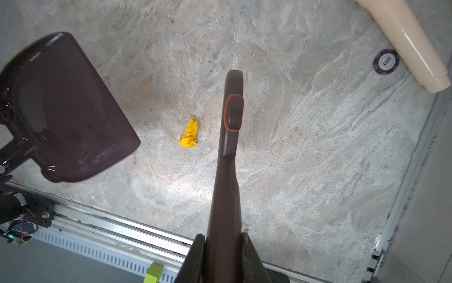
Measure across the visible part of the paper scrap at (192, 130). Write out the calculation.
Physical span: about 5.7 cm
Endpoints: (185, 147), (197, 122)
Span in the image = sqrt((197 - 185)^2 + (147 - 122)^2) = 28 px
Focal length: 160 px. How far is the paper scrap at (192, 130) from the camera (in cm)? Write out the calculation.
Depth = focal length * physical span / span in the image = 160 * 5.7 / 28 = 32.6 cm
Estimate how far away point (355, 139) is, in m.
0.310
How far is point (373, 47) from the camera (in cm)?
28.9
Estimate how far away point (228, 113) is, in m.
0.152
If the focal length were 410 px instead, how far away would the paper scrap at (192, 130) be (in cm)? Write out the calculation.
Depth = focal length * physical span / span in the image = 410 * 5.7 / 28 = 83.5 cm
